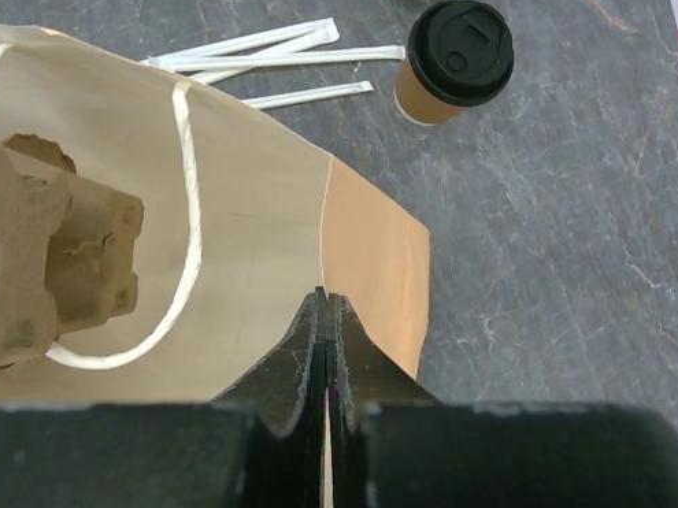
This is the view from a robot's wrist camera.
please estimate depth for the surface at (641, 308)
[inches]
21.3 in, roughly.
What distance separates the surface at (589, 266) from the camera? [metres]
I'd say 0.535 m.
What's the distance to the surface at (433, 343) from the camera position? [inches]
Depth: 19.3 in.
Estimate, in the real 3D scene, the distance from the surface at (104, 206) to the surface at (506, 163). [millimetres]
That's roughly 466 mm.
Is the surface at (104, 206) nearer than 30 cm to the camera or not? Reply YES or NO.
YES.
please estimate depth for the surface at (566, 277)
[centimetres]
52.7 cm or so.
